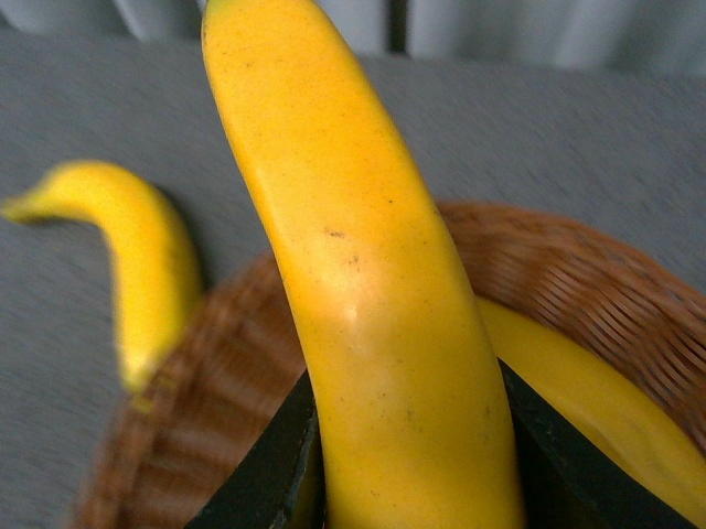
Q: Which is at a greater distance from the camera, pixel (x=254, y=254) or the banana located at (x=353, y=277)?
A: pixel (x=254, y=254)
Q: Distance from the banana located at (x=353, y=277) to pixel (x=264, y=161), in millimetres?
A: roughly 28 mm
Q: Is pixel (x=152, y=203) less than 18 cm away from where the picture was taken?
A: no
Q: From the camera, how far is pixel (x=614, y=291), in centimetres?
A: roughly 18.3 cm
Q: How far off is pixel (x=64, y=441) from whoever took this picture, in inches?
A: roughly 8.7 in
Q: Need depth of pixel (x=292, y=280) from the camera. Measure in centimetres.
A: roughly 7.8 cm
